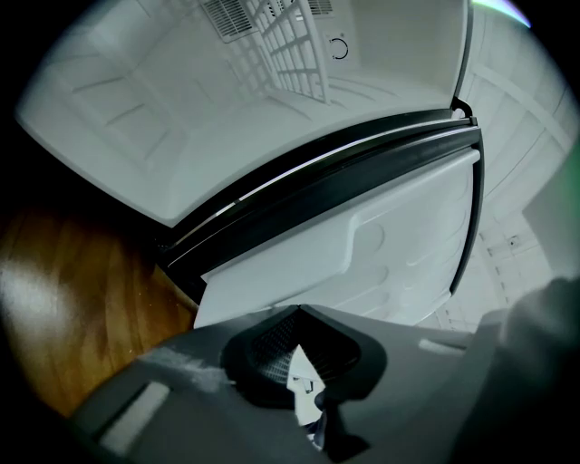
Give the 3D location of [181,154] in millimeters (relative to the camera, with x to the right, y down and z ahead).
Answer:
(-183, -132, 164)

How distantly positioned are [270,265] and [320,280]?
3.9 centimetres

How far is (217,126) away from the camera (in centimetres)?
17.0

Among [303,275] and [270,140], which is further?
[270,140]

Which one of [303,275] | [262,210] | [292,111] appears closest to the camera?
[303,275]

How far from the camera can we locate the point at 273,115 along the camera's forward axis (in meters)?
0.127

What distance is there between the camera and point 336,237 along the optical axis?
8.3cm

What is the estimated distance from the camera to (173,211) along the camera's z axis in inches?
4.77

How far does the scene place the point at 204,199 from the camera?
11.9cm

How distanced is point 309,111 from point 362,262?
17.1 centimetres

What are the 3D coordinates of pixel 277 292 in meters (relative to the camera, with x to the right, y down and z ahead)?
(-0.009, 0.031, 0.072)

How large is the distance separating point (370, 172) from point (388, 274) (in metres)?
0.133

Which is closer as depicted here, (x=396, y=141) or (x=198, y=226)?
(x=396, y=141)

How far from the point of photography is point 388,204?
3.69 inches

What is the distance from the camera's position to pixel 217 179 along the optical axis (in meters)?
0.113

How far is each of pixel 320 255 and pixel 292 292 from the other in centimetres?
2.6

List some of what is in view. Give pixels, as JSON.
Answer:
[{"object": "cabinet", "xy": [182, 110]}]

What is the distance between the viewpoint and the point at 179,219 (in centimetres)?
12.3
